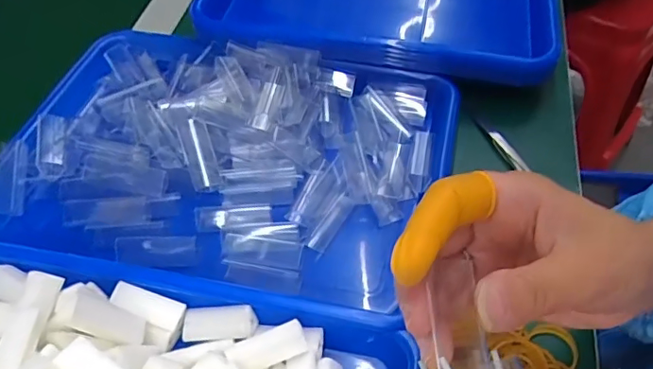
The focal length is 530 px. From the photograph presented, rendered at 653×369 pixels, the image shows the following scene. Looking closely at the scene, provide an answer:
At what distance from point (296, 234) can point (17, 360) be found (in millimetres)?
181

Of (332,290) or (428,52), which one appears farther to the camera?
(428,52)

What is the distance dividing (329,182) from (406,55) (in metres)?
0.14

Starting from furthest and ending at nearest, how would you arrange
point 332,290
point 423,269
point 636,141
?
point 636,141
point 332,290
point 423,269

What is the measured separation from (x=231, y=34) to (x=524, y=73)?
0.26m

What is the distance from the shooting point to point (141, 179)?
0.41m

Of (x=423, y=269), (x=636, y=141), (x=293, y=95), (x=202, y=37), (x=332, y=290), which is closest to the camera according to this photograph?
(x=423, y=269)

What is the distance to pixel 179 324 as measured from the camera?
1.112 ft

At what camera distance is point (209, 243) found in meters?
0.38

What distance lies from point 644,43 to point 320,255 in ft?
3.34

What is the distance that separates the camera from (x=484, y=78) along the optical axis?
1.536 feet

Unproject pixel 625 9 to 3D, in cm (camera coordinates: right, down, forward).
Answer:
(60.5, -35.3, 104.5)

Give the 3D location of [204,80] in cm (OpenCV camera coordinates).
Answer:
(-10.3, -8.8, 47.0)

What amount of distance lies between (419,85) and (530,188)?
272mm

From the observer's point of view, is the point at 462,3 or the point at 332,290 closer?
the point at 332,290

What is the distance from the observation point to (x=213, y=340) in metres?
0.33

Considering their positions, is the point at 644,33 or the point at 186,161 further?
the point at 644,33

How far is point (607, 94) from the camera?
113.6 cm

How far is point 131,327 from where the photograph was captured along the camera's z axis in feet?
1.05

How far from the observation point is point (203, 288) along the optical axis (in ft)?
1.11

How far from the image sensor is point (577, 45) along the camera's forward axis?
1087 mm

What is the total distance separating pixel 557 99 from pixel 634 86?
0.82 metres

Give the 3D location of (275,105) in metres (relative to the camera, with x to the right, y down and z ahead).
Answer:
(-0.041, -0.065, 0.447)
